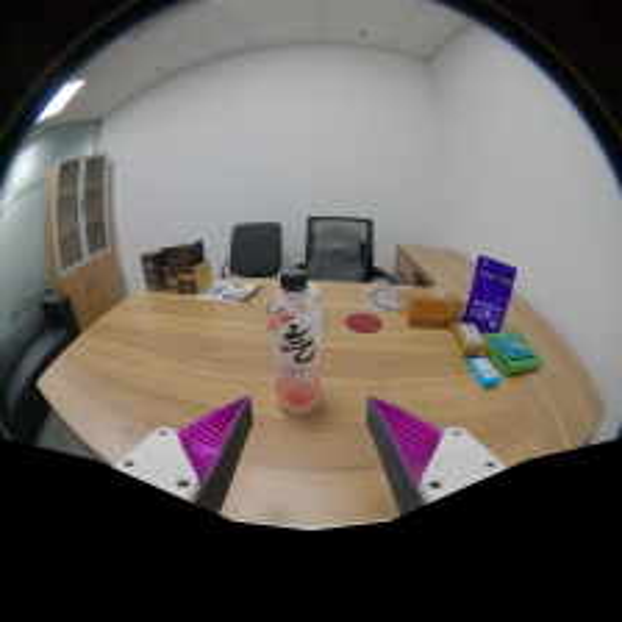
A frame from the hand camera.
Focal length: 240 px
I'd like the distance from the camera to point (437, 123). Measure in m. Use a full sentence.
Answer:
Point (437, 123) appears at a camera distance of 1.284 m.
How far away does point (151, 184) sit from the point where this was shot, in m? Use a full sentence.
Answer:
Point (151, 184) appears at a camera distance of 1.677 m.
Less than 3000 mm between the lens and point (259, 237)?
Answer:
Yes.
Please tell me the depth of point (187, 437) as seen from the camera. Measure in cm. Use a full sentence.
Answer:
From the lens, point (187, 437) is about 9.6 cm away.
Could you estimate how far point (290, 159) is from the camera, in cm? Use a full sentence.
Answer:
Along the camera's viewing axis, point (290, 159) is 157.6 cm out.
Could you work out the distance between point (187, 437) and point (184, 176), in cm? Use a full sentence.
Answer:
distance from point (187, 437) to point (184, 176) is roughly 223.4 cm
